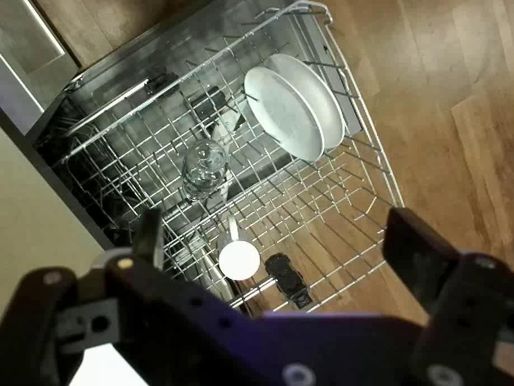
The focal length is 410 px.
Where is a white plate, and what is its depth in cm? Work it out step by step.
Position in the image: (285, 117)
Edges: (245, 75), (322, 152)
Apparent size = sqrt((322 - 245)^2 + (152 - 75)^2) = 109 px
Real size ≈ 19.6 cm
Depth = focal length * real size / apparent size = 410 * 19.6 / 109 = 73.7 cm
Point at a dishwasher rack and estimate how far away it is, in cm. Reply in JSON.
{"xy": [100, 166], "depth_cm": 83.3}
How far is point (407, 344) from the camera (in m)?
0.087
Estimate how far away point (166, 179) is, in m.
0.875
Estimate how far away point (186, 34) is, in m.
1.038
